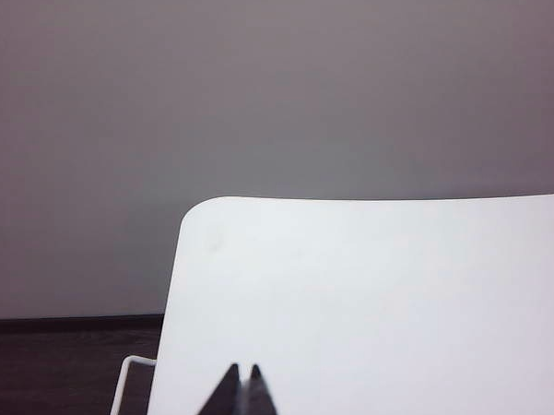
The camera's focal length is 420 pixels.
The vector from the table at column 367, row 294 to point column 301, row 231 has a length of 10 centimetres.
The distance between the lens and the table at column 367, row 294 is 37 centimetres.
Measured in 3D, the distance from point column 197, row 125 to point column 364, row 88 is 31 centimetres.
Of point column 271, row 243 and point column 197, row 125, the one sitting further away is point column 197, row 125.
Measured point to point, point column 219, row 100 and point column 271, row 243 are 41 centimetres apart.
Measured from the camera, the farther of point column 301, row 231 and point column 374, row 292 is point column 301, row 231.
